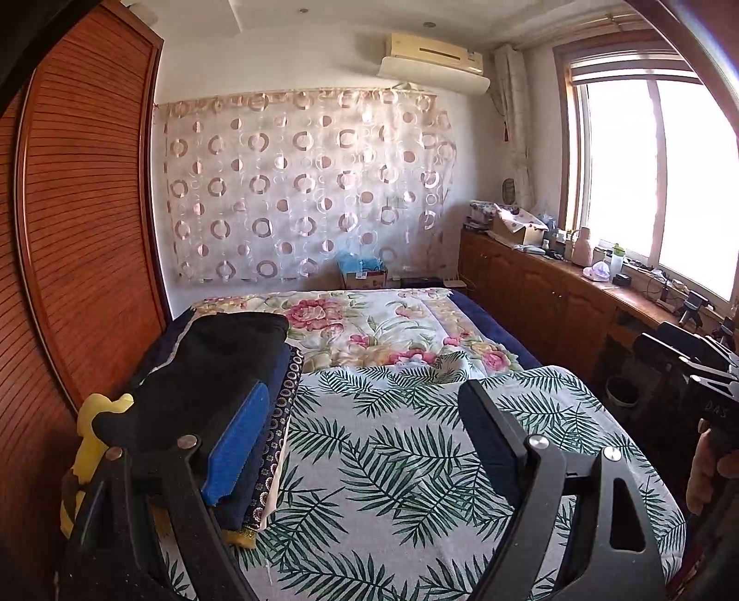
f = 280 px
| distance between the point at (136, 190) and the floral quilt at (369, 323) | 111.6cm |
| viewer distance to the folded black garment | 28.1cm |
| nearer to lens (the palm-leaf sheet at (396, 453) / the point at (460, 281)) | the palm-leaf sheet at (396, 453) |
| the point at (196, 439) camera distance | 7.0cm |
| larger camera distance the point at (327, 288) or the point at (493, 515) | the point at (327, 288) |
